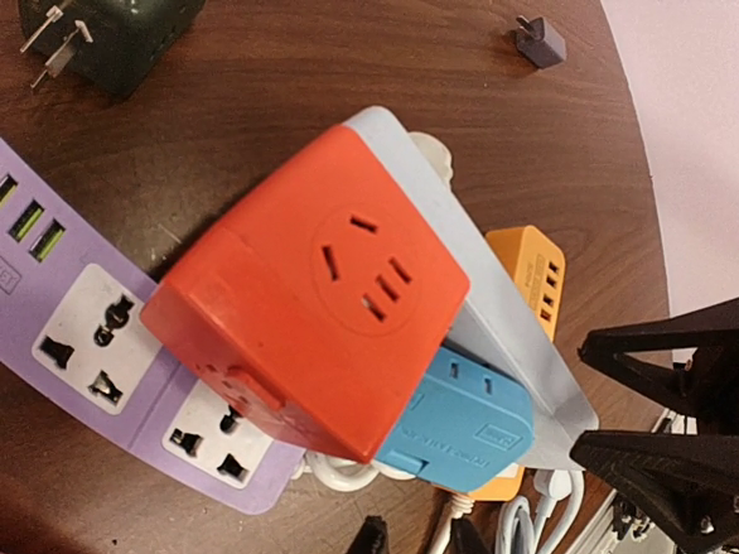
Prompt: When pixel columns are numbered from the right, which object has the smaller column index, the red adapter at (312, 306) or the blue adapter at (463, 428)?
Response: The blue adapter.

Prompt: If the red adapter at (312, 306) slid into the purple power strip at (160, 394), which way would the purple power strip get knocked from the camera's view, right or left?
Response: Left.

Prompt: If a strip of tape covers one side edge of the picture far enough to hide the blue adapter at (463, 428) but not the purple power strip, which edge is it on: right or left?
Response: Right.

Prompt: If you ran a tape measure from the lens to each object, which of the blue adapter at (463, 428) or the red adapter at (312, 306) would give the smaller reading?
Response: The red adapter.

